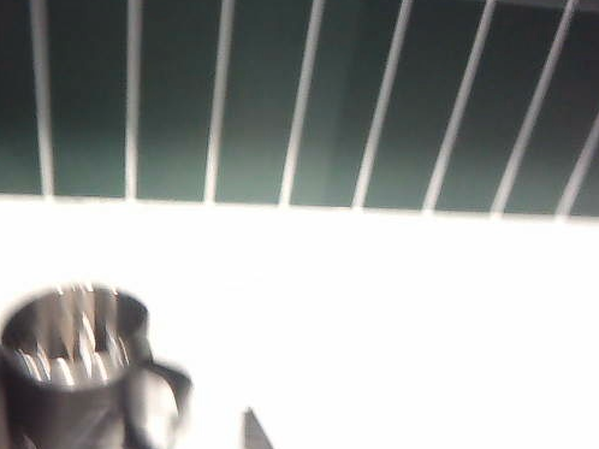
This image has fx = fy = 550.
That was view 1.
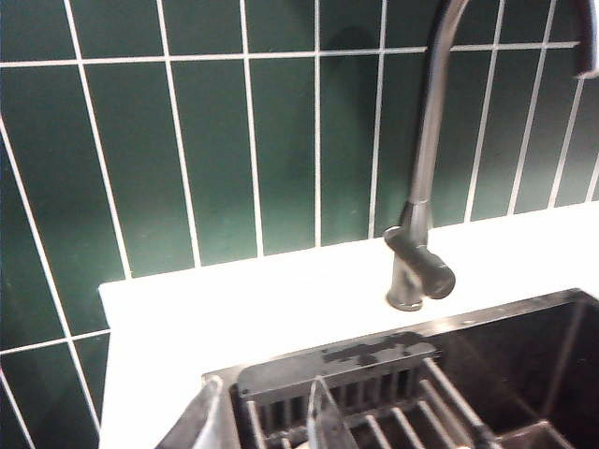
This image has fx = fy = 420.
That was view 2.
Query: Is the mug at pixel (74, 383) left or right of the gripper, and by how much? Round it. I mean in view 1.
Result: left by 7cm
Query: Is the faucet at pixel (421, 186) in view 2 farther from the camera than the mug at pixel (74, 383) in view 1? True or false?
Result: true
